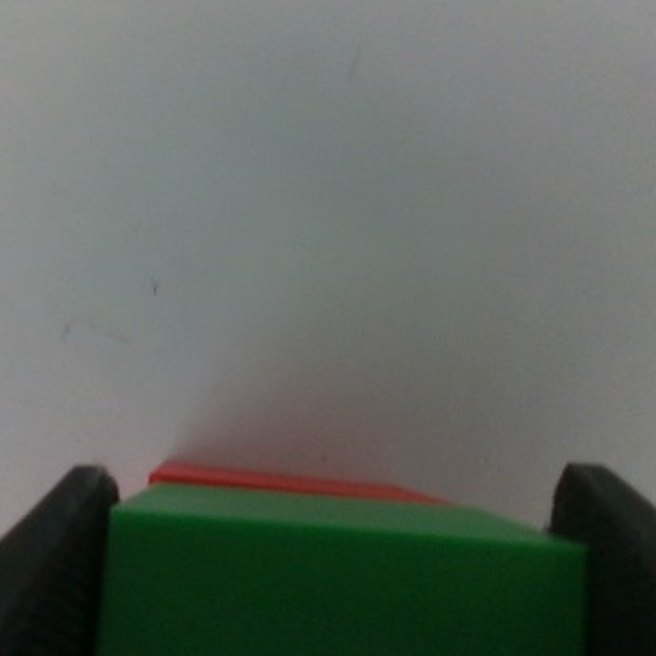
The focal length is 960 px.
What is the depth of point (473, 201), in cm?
21.2
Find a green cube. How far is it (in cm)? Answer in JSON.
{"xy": [261, 578], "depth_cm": 9.9}
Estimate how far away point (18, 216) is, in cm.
20.1
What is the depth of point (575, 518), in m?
0.107
